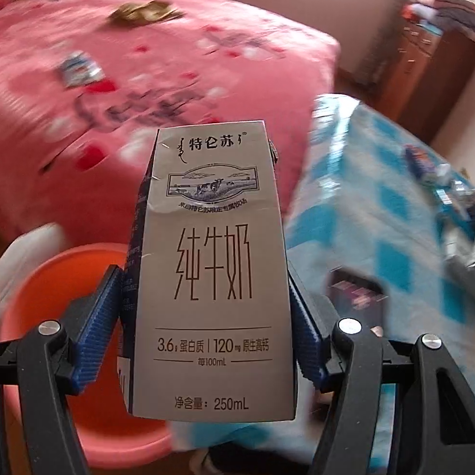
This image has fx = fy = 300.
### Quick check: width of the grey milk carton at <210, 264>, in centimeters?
5.9 centimeters.

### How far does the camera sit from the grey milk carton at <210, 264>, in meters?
0.102 meters.

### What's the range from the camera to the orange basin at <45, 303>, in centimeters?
27.5 centimeters.

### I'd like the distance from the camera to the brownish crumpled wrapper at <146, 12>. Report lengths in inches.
37.7 inches.

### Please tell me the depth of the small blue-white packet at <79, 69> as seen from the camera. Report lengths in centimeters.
61.2 centimeters.

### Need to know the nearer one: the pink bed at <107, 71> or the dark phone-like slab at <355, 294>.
The dark phone-like slab.

